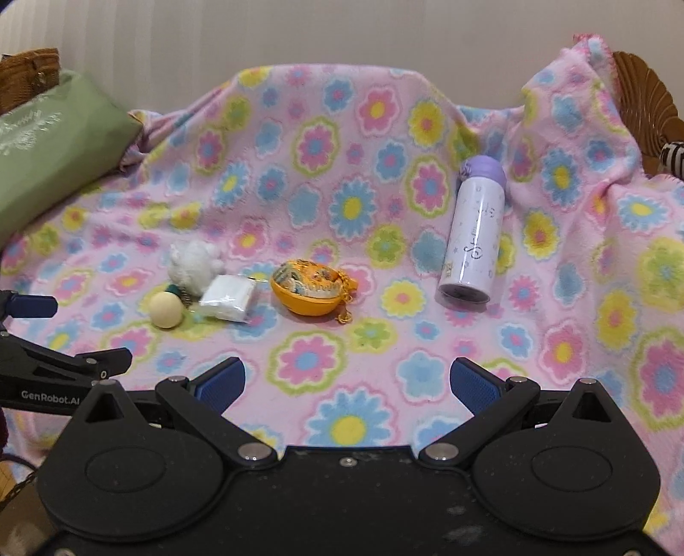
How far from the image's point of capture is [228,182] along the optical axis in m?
0.443

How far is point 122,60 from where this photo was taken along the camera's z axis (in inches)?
16.77

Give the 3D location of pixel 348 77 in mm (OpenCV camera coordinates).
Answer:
(-3, -284, 379)

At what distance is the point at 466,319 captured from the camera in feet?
1.123

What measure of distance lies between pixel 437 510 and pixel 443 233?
0.381 metres

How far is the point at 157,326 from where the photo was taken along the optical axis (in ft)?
0.971

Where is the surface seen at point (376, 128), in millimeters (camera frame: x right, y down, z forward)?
(34, -204, 387)

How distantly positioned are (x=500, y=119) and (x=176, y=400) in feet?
1.606

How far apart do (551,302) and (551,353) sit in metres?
0.063

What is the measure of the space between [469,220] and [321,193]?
19.7 cm

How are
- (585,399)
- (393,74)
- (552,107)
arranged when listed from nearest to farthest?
(585,399) < (552,107) < (393,74)

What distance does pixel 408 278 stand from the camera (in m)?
0.399

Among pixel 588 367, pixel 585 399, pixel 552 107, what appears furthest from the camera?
pixel 552 107

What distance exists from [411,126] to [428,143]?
0.103 feet

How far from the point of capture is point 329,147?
1.338ft

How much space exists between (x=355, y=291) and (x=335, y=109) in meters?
0.249

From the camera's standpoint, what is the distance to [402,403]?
248 millimetres

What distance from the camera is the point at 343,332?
0.320 meters

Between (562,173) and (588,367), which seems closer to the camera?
(588,367)

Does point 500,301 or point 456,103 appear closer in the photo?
point 500,301

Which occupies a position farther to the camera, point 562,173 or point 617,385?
point 562,173

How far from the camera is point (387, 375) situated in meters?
0.273

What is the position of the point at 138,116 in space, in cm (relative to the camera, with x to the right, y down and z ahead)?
(-43.6, -34.0, 48.5)
